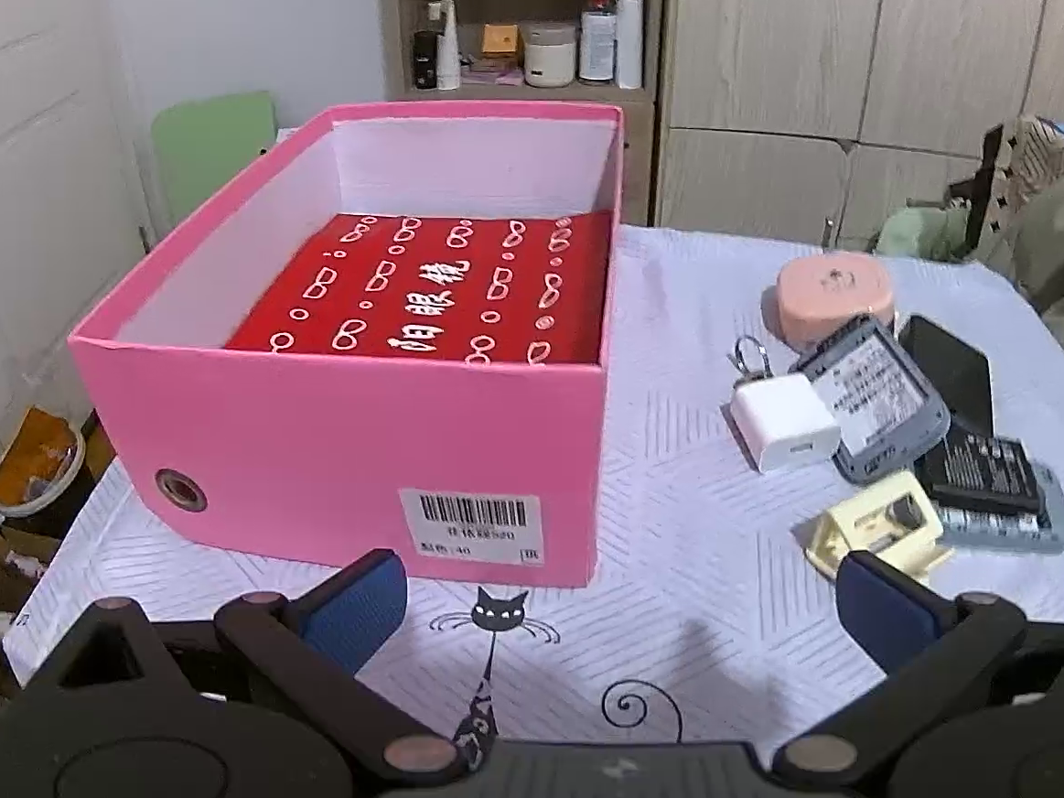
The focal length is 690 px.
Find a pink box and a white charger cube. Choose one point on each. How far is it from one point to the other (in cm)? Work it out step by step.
Pink box: pixel (297, 453), depth ~ 22.3 cm
White charger cube: pixel (786, 428), depth ~ 31.7 cm
Difference across the image ~ 19.2 cm
Depth difference = 31.7 - 22.3 = 9.4 cm
Total distance = sqrt(difference across the image**2 + depth difference**2) = sqrt(19.2**2 + 9.4**2) = 21.4 cm
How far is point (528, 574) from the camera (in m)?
0.259
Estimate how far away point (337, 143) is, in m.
0.418
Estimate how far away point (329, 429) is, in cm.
21.4
